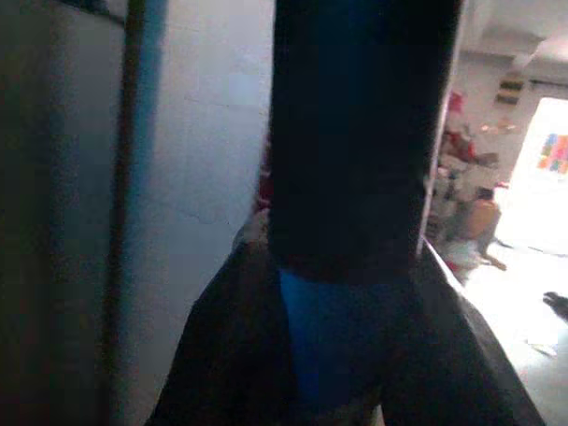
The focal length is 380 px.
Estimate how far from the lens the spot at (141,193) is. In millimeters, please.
Around 849 mm
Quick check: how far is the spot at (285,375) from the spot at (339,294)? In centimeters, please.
Around 1.8 cm
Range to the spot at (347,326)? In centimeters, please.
Around 6.4 cm
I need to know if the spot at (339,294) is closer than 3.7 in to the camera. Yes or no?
Yes
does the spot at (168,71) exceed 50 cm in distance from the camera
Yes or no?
Yes
